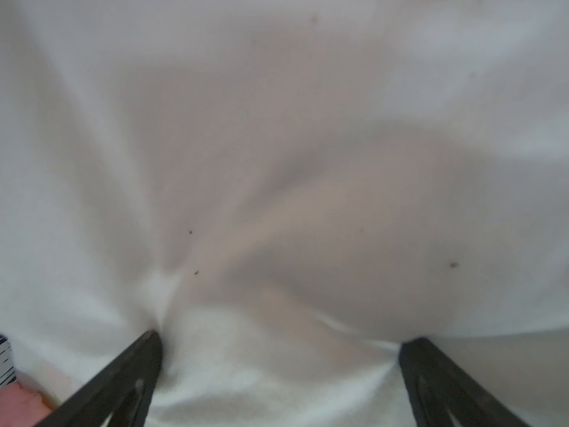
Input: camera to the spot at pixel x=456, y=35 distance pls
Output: Approximately 6.2 cm.
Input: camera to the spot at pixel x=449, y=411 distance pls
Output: Approximately 7.3 cm.
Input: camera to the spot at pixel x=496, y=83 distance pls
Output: Approximately 6.3 cm.
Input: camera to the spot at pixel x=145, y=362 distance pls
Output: Approximately 8.6 cm.
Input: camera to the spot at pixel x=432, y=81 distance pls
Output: Approximately 6.7 cm.
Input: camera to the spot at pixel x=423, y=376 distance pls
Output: Approximately 8.3 cm.
